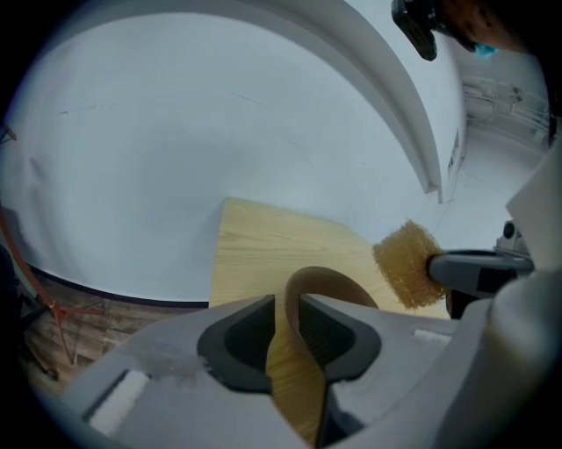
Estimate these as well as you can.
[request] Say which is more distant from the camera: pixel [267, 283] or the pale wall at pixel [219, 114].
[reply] I think the pale wall at pixel [219, 114].
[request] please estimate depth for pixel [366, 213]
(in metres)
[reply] 0.738 m or so.
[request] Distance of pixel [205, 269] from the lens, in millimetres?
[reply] 522 mm or so.
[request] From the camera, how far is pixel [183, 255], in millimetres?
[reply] About 455 mm.
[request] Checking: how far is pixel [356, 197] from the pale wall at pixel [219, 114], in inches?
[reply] Around 27.1 in, point to point.
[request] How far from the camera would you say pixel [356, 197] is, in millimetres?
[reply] Somewhere near 640 mm.
